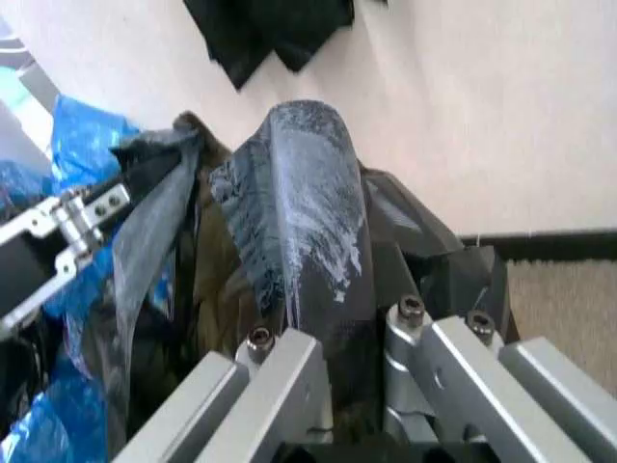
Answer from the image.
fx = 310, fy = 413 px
From the viewpoint of this photo, point (525,134) is sixteen inches away.
Measured from the camera, point (607,346) is seventeen inches away.
When point (487,52) and point (186,76) are compared by distance to the camera, the closer is point (487,52).
The photo places point (570,294) at a depth of nineteen inches.
As the crow flies, point (570,294) to point (525,134) is nine inches.
Point (369,155) appears at a camera distance of twenty inches.
The distance from the camera to point (260,34) is sixteen inches.
